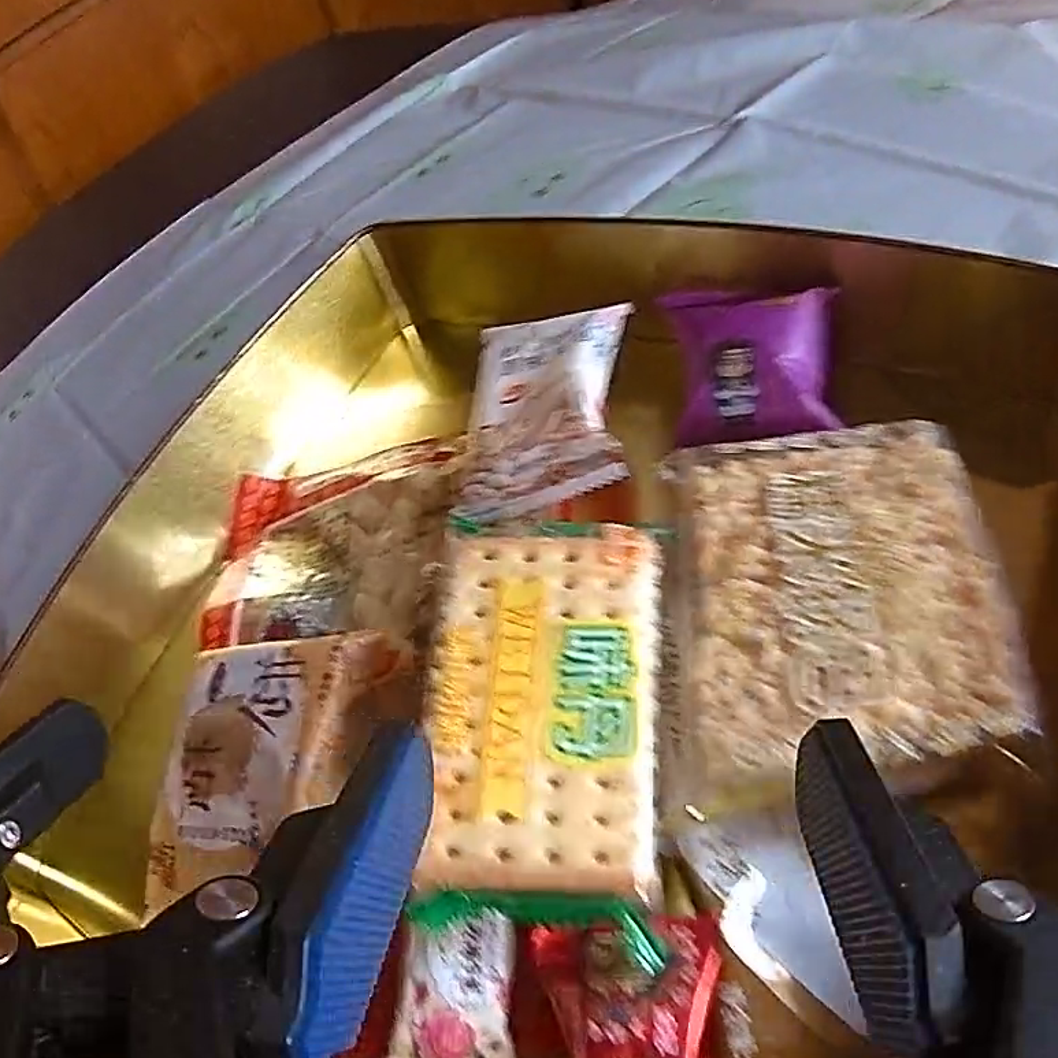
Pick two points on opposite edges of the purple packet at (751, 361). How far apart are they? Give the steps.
Actual size: about 4.6 cm
Edges: (682, 370), (831, 352)
Size in the image = sqrt((831 - 682)^2 + (370 - 352)^2) = 150 px
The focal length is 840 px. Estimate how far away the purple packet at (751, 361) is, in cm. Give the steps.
Distance from the camera = focal length * actual size / size in the image = 840 * 4.6 / 150 = 25.8 cm
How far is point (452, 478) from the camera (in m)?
0.254
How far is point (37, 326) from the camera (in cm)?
48.0
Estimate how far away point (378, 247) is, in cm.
31.2
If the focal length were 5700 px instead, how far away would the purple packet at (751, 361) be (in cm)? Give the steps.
Distance from the camera = focal length * actual size / size in the image = 5700 * 4.6 / 150 = 174.8 cm
